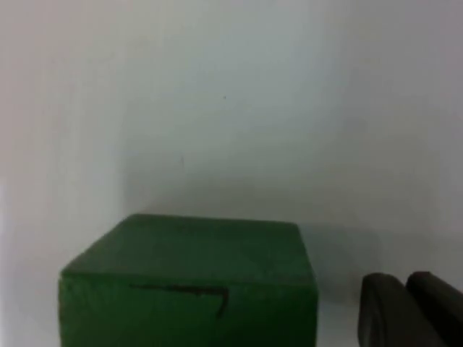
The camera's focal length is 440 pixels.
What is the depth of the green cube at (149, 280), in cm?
8.5
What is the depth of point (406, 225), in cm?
13.0
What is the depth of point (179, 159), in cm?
13.3
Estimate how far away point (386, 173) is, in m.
0.128
